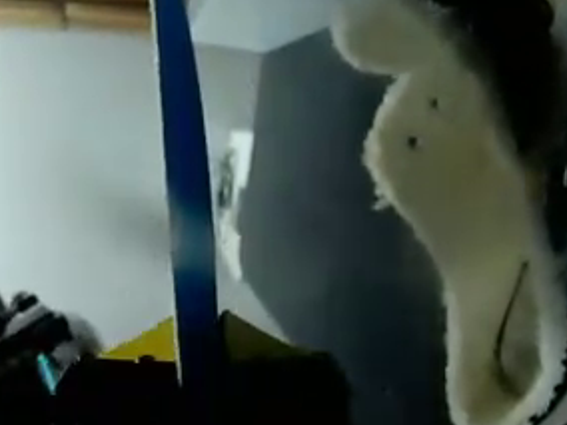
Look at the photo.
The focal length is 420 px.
Q1. Looking at this photo, what's the depth of point (40, 252)? In meters, please. Reply in plain English.
A1. It's 1.39 m away.

Q2. distance from camera to point (254, 56)? In meters, please. Reply in plain English.
A2. 1.47 m.

Q3. Depth check: which is nearer the camera, point (66, 164) or point (452, 290)? Reply in plain English.
A3. I'd say point (452, 290).

Q4. How distant is point (40, 252) from point (66, 164)? In meters, please. Reply in plain English.
A4. I'd say 0.36 m.

